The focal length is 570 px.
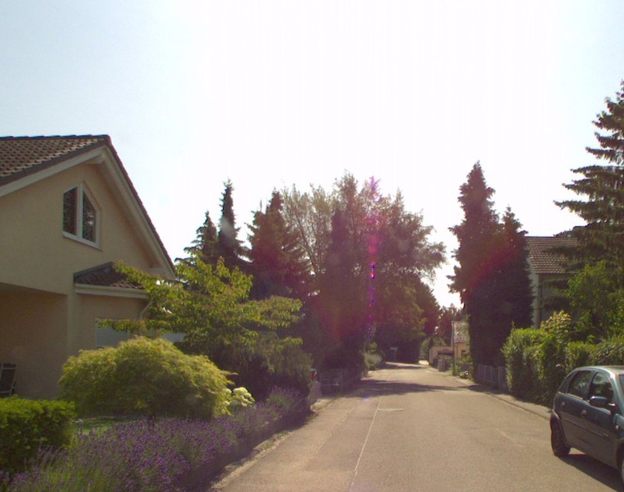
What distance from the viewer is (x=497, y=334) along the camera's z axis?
1180 inches

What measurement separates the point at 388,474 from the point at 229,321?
8.07m

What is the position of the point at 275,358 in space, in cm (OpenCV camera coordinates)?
(-80, 248, 1251)

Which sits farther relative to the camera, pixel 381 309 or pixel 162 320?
pixel 381 309

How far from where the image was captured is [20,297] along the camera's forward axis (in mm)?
13730

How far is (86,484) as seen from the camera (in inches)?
153

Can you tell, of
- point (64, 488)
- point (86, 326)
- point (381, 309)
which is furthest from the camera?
point (381, 309)

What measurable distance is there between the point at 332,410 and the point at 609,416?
903cm

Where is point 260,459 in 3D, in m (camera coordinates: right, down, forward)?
(-0.74, 2.99, 7.78)

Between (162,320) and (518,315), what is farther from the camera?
(518,315)

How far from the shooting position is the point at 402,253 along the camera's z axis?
104 ft

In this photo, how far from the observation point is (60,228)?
44.4 feet

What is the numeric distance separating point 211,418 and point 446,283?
27279mm

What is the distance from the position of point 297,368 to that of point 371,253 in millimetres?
18334

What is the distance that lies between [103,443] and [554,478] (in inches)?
201

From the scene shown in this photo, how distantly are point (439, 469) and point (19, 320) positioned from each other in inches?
426

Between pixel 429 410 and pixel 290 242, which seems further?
pixel 290 242

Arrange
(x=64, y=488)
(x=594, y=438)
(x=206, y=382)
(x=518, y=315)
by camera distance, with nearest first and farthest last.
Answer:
(x=64, y=488) < (x=594, y=438) < (x=206, y=382) < (x=518, y=315)

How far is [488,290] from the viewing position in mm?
29989

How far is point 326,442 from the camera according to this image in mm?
9223

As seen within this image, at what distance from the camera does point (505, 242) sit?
102 feet

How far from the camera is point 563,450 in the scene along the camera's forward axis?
791 centimetres

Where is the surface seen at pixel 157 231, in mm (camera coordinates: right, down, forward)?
(-4410, -322, 17330)
